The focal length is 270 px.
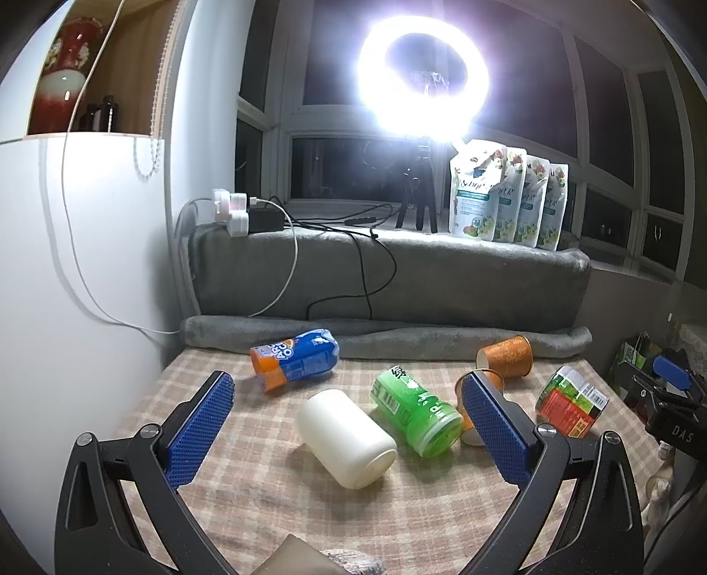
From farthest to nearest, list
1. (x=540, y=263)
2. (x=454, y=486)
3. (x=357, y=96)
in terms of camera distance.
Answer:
(x=357, y=96)
(x=540, y=263)
(x=454, y=486)

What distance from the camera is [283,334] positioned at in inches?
17.25

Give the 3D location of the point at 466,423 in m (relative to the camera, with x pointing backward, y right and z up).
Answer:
(-0.268, 0.135, -0.148)

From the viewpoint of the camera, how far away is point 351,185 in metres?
1.13

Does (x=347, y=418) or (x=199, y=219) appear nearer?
(x=347, y=418)

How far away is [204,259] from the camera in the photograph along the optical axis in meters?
0.44

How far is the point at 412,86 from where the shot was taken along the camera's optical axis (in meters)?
0.41

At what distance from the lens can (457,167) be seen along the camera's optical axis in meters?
0.51

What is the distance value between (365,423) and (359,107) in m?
1.14

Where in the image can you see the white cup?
(345, 437)

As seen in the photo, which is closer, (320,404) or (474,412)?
(474,412)

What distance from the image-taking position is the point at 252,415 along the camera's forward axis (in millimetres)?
312

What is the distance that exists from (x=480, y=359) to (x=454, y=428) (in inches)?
7.06

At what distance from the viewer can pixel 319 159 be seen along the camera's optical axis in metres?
1.08

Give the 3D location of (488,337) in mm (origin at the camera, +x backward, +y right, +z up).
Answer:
(-430, 245, -75)

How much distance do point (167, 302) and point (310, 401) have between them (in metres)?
0.37

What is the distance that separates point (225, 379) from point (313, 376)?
0.31 metres

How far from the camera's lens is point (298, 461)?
0.26m

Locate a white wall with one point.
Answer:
(66,288)
